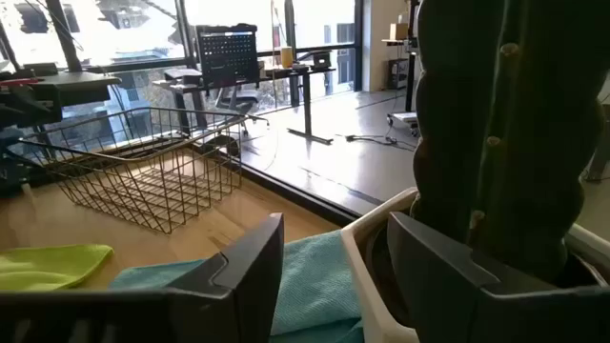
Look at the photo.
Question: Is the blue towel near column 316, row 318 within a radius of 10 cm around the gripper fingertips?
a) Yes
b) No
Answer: b) No

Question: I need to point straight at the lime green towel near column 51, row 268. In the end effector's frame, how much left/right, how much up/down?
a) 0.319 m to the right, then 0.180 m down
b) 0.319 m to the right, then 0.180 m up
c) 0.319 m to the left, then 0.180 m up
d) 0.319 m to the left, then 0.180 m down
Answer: d) 0.319 m to the left, then 0.180 m down

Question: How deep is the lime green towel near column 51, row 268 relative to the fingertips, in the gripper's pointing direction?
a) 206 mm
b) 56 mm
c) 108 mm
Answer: a) 206 mm

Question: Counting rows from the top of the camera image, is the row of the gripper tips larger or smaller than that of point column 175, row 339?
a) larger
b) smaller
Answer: b) smaller

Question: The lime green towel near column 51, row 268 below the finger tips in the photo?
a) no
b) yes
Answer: b) yes

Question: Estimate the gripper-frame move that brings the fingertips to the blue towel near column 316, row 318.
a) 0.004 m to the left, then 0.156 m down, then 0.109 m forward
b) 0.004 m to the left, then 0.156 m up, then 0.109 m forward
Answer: a) 0.004 m to the left, then 0.156 m down, then 0.109 m forward

